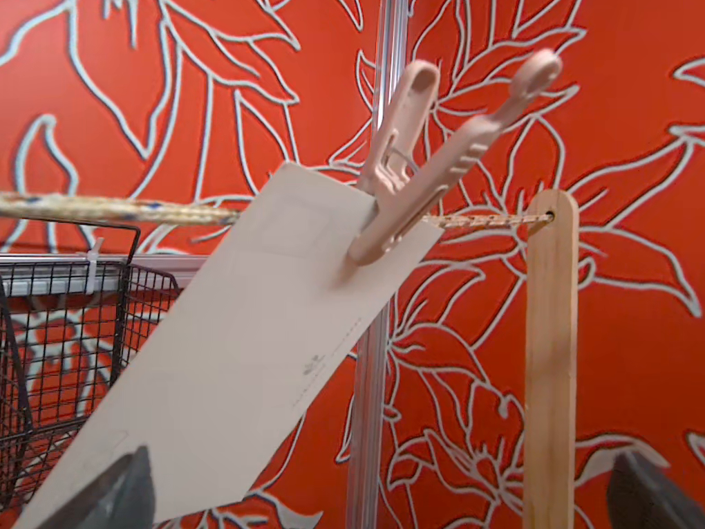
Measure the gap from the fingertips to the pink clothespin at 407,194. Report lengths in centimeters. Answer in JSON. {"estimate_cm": 6.7}
